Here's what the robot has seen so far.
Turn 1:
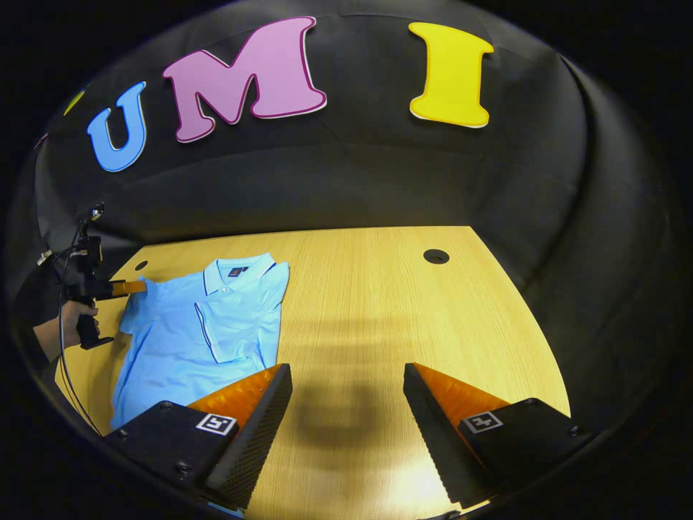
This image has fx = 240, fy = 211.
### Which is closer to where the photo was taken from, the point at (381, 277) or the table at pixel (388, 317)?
The table at pixel (388, 317).

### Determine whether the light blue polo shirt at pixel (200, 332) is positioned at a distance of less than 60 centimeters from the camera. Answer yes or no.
Yes.

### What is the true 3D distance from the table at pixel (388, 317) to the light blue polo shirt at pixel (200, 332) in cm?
31.0 centimeters.

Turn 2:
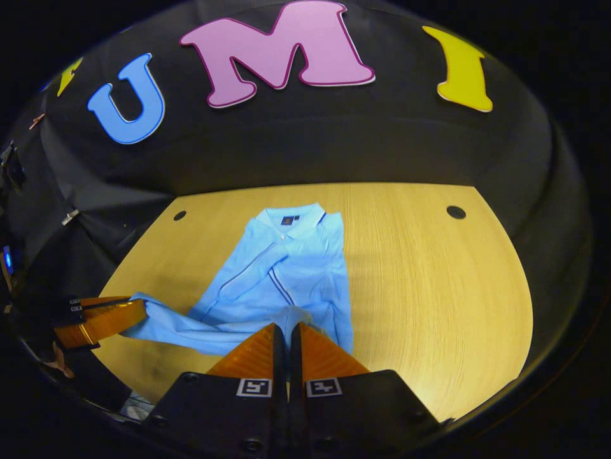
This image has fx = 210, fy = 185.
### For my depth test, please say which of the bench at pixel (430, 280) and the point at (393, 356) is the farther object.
The bench at pixel (430, 280).

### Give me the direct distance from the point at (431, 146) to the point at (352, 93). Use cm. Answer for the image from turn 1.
19.5 centimeters.

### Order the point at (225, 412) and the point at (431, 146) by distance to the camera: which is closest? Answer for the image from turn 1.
The point at (225, 412).

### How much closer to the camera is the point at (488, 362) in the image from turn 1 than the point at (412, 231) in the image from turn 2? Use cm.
16.3 centimeters.

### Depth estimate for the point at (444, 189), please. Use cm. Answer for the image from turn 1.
47.1 centimeters.

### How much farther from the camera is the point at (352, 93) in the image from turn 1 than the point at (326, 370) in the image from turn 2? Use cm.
23.5 centimeters.

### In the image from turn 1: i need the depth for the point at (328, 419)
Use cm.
20.4 centimeters.

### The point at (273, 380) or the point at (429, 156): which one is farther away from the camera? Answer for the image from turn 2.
The point at (429, 156).

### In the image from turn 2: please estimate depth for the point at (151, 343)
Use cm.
26.2 centimeters.

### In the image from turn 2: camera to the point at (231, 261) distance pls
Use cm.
40.8 centimeters.

